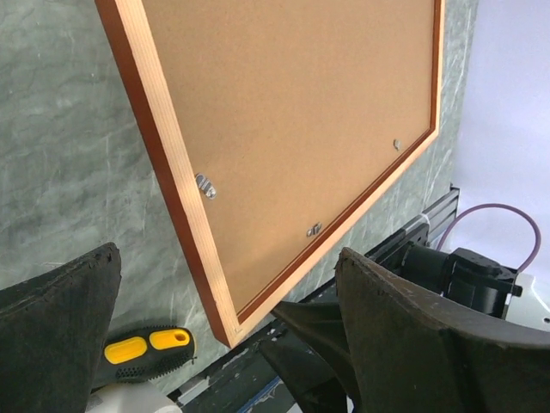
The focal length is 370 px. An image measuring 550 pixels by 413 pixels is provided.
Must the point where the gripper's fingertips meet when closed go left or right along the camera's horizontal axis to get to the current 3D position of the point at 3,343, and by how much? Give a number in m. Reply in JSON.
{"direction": "left", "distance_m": 0.037}

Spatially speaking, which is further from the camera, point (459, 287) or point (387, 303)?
point (459, 287)

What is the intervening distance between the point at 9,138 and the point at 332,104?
0.249 meters

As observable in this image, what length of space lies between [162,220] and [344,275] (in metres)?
0.132

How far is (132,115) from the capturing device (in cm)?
19.8

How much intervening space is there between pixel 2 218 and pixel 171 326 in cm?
12.1

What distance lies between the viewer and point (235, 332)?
279 mm

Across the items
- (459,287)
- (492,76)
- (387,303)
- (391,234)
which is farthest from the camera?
(492,76)

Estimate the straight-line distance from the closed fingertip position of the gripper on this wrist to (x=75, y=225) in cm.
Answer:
9.3

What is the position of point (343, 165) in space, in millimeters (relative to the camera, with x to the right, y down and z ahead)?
(66, -40, 369)

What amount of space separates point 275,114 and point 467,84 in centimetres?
59.1

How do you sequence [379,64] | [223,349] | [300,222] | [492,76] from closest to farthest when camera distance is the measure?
[223,349]
[300,222]
[379,64]
[492,76]

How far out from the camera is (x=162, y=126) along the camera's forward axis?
7.61 inches

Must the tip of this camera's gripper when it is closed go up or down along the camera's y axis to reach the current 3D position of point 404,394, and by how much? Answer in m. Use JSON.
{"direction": "down", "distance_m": 0.026}

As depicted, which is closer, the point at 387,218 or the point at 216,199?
the point at 216,199

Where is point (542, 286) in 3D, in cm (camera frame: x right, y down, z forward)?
(31.9, 9.6, 46.8)

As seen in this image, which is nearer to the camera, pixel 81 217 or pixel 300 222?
pixel 81 217

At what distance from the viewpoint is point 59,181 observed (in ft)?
0.571

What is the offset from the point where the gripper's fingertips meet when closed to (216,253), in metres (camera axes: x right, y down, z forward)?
(-0.020, 0.013, 0.097)

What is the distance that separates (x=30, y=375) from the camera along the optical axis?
0.080m

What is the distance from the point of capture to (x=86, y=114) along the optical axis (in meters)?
0.178

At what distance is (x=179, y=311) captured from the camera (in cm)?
25.4

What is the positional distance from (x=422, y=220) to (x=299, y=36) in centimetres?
45.2

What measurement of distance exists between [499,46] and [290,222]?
1.930 feet

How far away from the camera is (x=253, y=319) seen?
297 mm

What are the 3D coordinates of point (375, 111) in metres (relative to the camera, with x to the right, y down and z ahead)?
(0.103, -0.099, 0.395)

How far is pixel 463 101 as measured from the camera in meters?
0.682
